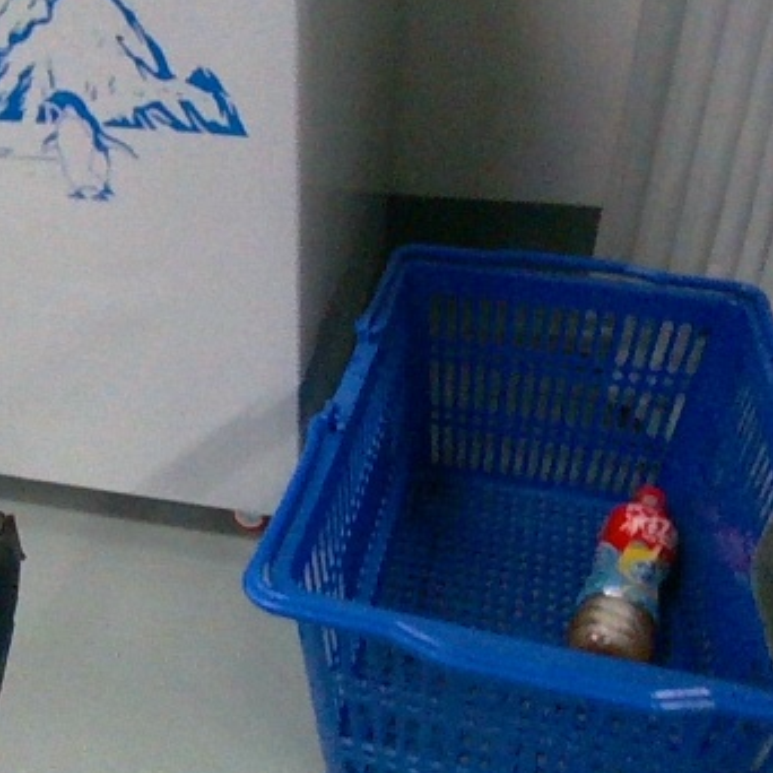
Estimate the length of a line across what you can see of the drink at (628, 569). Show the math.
Actual span ≈ 5.6 cm
Endpoints: (595, 562), (665, 578)
Apparent span = √((665 - 595)² + (578 - 562)²) = 72 px
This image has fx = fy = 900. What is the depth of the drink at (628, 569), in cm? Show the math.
Depth = focal length × actual span / apparent span = 900 × 5.6 / 72 = 70.0 cm
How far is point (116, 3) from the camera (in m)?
0.574
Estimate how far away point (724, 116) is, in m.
0.826
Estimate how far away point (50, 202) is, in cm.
66.2
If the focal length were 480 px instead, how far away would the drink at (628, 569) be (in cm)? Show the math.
Depth = focal length × actual span / apparent span = 480 × 5.6 / 72 = 37.3 cm
